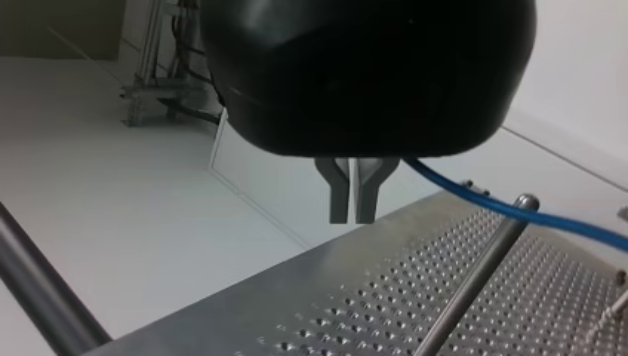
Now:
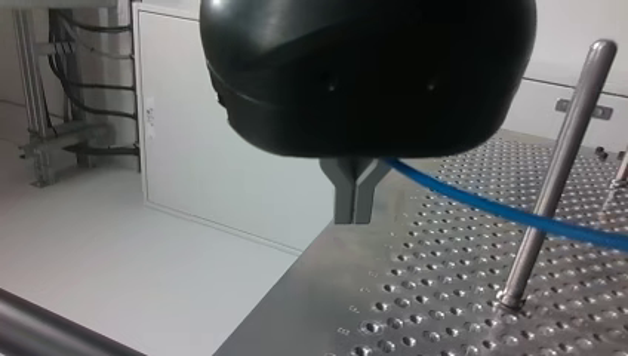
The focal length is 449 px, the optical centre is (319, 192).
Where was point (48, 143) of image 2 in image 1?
[147, 90]
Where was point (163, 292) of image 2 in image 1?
[192, 255]
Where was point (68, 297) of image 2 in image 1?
[113, 229]
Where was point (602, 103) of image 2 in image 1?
out of view
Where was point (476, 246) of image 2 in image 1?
[412, 322]
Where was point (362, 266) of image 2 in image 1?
[295, 301]
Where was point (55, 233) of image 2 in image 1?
[125, 170]
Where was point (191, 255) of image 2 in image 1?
[229, 231]
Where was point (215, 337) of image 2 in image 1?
hidden
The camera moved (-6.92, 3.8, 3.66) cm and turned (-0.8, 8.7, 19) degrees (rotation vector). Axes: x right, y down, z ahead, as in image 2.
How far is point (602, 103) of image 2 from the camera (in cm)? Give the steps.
Match in image 1: out of view, so can't triangulate
Depth ~ 102.6 cm
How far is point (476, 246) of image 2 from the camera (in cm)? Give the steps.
Match in image 1: (412, 322)
Lens distortion: small
Without the rotation = (412, 322) rotated by (0.8, -8.7, -19) degrees = (378, 287)
Disparity in x = 378 - 476 = -98 px
Pixels from centre = 378 - 319 = 59 px
Depth = (focal length * move right - pixels from centre * move ahead) / disparity = (449 * (-6.92) - 59 * 3.66) / (-98) = (-3107.08 - 215.94) / (-98) = -3323.02 / (-98) = 33.9 cm
